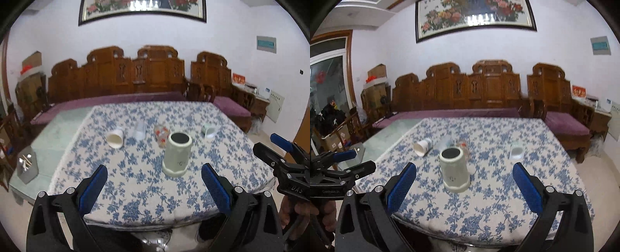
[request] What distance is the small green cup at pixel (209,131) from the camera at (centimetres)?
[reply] 53.5 cm
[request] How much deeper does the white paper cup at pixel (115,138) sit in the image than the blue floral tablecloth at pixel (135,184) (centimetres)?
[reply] 11.6 cm
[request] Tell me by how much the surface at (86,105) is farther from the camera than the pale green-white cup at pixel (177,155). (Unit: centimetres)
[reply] 86.0 cm
